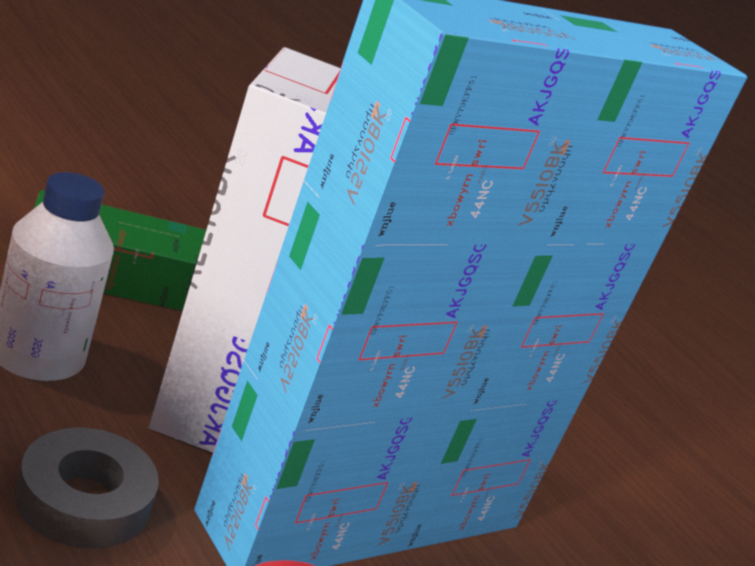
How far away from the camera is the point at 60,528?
53.4cm

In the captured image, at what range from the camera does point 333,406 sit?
511mm

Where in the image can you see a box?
(454, 273)

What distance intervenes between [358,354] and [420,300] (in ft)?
0.12

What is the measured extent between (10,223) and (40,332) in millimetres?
173

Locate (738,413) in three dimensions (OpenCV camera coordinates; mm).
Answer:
(278, 100, 876)

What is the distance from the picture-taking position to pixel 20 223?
0.61 meters

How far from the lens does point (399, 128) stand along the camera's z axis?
44.1cm

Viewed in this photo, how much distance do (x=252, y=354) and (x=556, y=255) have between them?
0.494ft

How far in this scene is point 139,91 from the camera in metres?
1.03

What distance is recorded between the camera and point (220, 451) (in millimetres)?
562

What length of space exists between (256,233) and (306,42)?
78.3 cm

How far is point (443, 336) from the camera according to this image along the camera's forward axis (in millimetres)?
523

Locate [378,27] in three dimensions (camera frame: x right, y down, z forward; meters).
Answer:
(0.000, -0.101, 0.450)

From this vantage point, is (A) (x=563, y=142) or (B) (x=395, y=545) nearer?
(A) (x=563, y=142)

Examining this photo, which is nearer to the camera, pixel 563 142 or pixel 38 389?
pixel 563 142

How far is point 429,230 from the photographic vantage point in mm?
477

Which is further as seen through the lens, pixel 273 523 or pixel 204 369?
pixel 204 369
